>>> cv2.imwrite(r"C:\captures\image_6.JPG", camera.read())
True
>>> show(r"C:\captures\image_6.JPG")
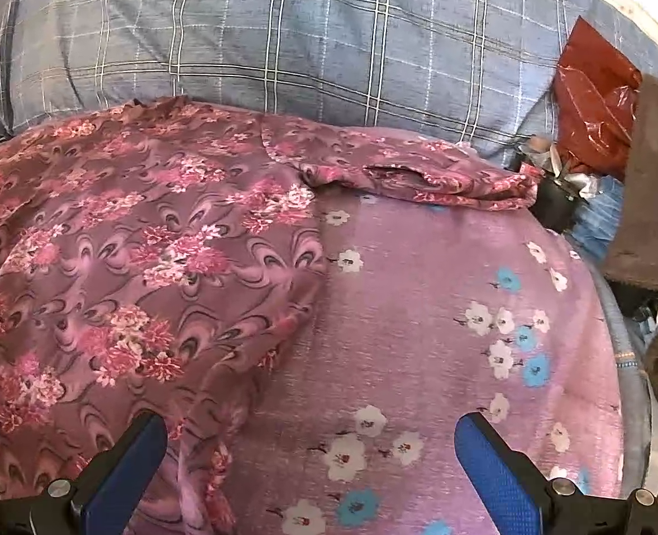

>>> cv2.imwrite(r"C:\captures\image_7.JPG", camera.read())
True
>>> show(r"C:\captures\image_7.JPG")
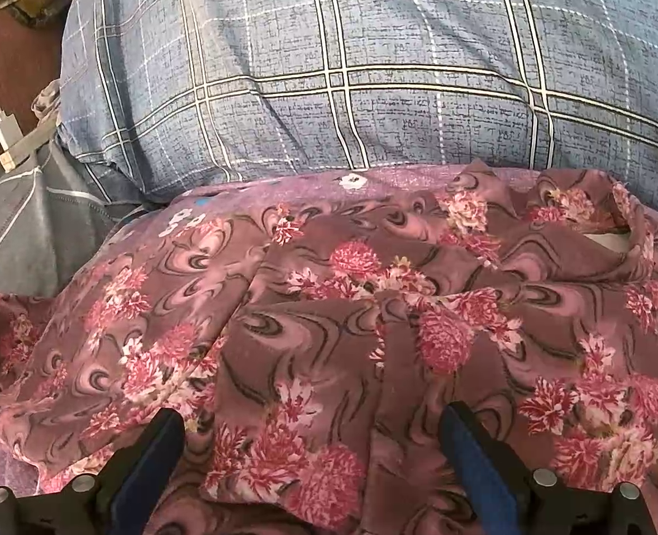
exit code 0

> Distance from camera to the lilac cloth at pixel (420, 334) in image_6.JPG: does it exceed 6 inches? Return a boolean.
True
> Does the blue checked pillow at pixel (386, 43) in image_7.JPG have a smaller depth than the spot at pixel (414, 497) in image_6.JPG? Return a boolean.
False
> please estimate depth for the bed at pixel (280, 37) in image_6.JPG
About 16.2 inches.
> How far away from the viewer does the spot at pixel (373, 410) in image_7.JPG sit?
About 4.2 inches.
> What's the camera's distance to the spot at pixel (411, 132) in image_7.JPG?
About 9.4 inches.
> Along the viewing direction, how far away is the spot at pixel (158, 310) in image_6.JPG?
About 7.6 inches.
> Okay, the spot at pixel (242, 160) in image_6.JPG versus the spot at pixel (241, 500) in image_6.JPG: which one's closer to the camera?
The spot at pixel (241, 500) in image_6.JPG.
